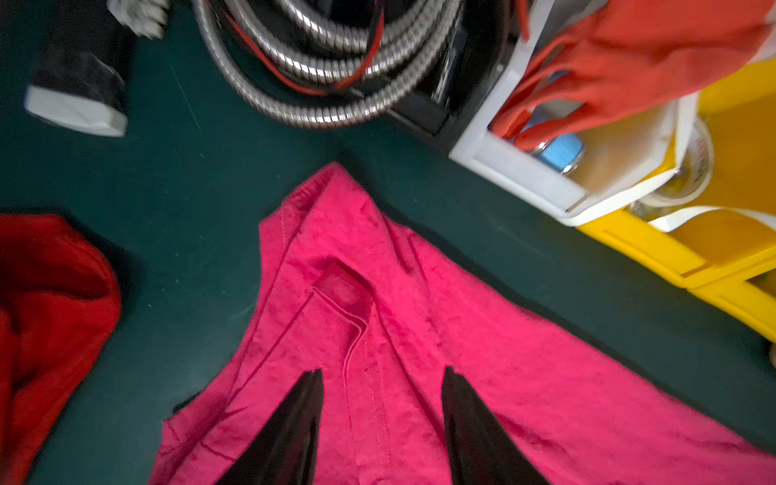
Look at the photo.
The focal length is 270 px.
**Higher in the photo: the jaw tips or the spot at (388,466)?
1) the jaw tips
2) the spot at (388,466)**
1

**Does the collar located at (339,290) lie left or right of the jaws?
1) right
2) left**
2

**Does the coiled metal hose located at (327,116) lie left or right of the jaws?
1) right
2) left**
2

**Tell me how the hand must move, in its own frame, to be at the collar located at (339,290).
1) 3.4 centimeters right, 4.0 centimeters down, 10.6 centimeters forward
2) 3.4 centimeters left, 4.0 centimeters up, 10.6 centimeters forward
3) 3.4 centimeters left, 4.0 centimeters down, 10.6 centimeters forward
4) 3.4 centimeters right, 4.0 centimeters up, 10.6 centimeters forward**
3

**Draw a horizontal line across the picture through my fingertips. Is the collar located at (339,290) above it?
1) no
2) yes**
2

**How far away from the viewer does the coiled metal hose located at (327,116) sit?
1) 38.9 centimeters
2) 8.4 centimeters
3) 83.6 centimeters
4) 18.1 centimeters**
4

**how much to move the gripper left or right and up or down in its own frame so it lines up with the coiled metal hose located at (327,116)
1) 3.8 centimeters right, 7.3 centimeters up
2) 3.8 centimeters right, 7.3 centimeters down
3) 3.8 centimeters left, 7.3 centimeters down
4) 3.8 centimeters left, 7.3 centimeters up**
4

